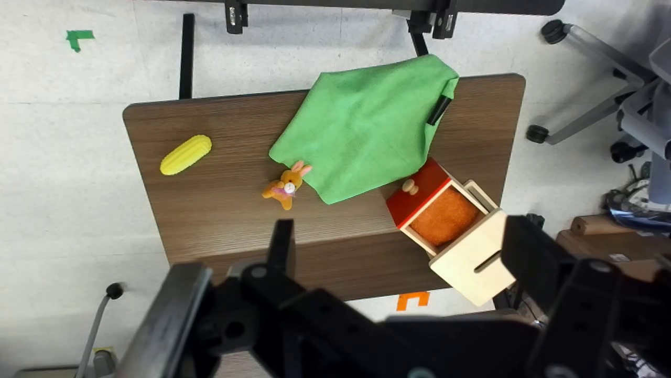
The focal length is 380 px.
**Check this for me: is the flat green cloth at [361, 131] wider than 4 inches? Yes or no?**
Yes

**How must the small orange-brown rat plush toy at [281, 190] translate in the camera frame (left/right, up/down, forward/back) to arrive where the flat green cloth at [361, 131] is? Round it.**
Right: 5 inches, up: 4 inches and back: 1 inch

